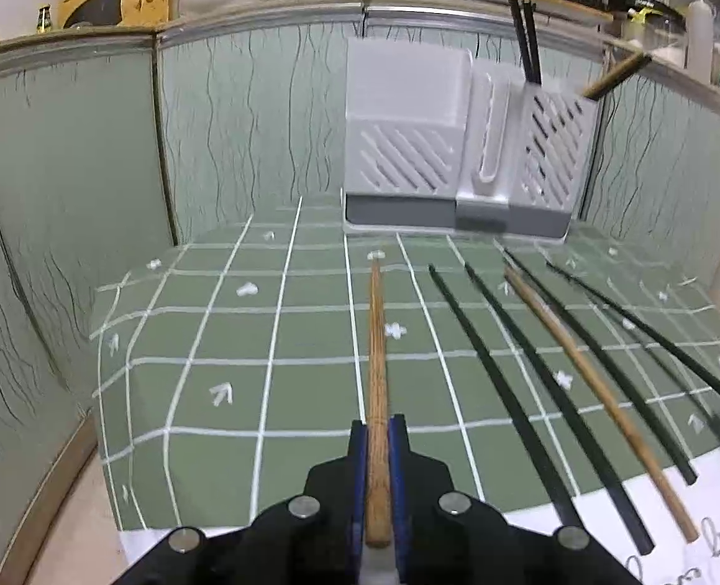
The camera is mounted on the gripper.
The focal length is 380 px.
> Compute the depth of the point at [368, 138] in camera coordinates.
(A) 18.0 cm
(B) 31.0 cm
(B)
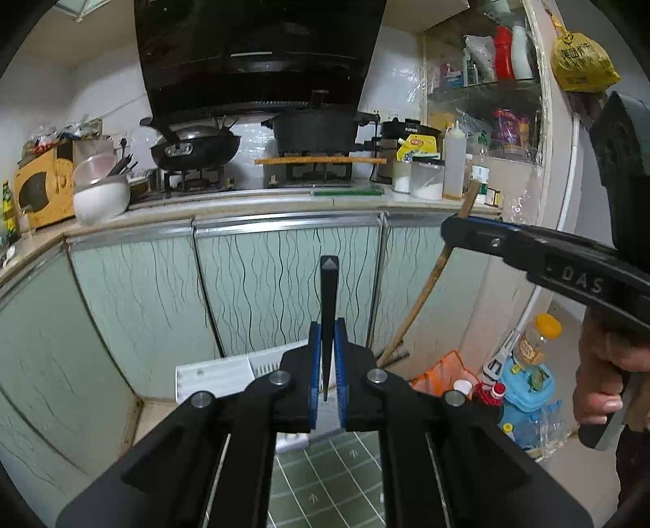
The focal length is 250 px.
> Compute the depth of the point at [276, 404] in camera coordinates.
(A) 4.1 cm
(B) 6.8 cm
(B)
